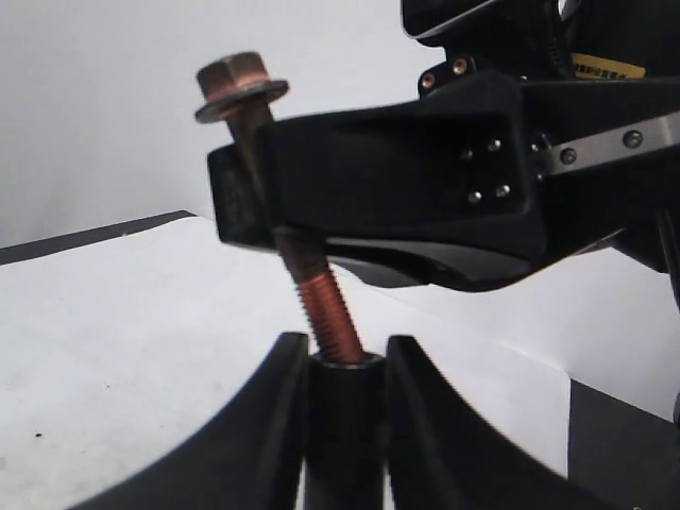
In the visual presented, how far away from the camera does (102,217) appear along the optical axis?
3.236 feet

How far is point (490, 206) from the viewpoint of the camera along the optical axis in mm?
126

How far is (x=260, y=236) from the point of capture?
0.11m

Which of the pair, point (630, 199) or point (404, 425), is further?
point (630, 199)

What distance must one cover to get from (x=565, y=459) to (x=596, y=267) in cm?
22.7

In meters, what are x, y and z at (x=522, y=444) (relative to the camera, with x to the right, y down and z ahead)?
(0.171, 0.200, 0.498)

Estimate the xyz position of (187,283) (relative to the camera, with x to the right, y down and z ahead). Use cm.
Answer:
(-18.5, 6.1, 63.3)

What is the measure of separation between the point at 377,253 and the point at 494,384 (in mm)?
513

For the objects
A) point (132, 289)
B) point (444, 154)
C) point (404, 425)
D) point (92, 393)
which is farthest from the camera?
point (132, 289)

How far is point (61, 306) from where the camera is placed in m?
0.52

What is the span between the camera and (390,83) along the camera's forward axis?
66.4 centimetres

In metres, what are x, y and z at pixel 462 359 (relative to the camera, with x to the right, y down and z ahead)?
(0.145, 0.151, 0.624)

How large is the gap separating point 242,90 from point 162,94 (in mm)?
829

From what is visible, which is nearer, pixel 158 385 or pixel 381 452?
pixel 381 452

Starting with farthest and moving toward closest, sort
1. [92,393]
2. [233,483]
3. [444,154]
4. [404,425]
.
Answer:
1. [92,393]
2. [444,154]
3. [404,425]
4. [233,483]

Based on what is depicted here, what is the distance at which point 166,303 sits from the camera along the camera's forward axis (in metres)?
0.58

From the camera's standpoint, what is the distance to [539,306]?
0.66 metres

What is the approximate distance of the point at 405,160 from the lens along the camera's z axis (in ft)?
0.38

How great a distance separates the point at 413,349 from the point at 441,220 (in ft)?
0.10

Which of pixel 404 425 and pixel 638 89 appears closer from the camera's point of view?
pixel 404 425

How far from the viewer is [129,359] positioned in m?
0.47

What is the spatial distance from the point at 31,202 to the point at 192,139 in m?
0.44

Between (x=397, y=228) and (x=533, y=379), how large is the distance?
584 millimetres
